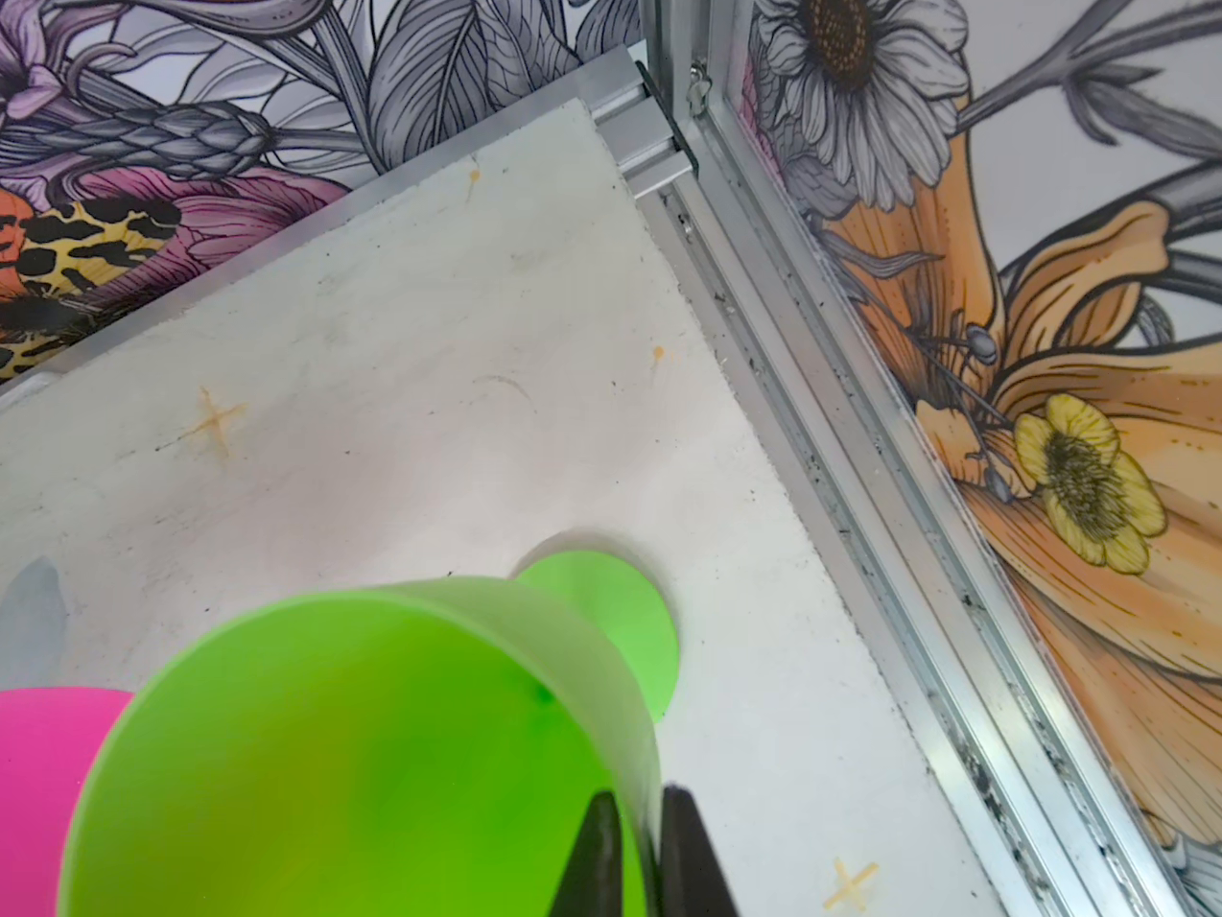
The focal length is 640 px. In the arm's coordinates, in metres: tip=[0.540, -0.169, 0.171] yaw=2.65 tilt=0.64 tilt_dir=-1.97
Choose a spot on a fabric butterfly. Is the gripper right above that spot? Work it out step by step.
Fabric butterfly: at (19, 258)
Spot straight below the gripper: (670, 666)
Gap right in the image ≈ -0.258 m
Gap up in the image ≈ 0.148 m
Image right, in the arm's axes = (cos(yaw), sin(yaw)) = (cos(2.65), sin(2.65)) = (-0.882, 0.472)
Image up, in the arm's axes = (-sin(yaw), cos(yaw)) = (-0.472, -0.882)
Move = gap right · image right + gap up · image up = -0.258 · (-0.882, 0.472) + 0.148 · (-0.472, -0.882) = (0.158, -0.252) m
Target = tip + move = (0.540, -0.169) + (0.158, -0.252) = (0.698, -0.421) m
Distance to move = √(0.158² + (-0.252)²) = 0.297 m
Lined up (within 0.02 m)? 0.297 ≥ 0.02, so no
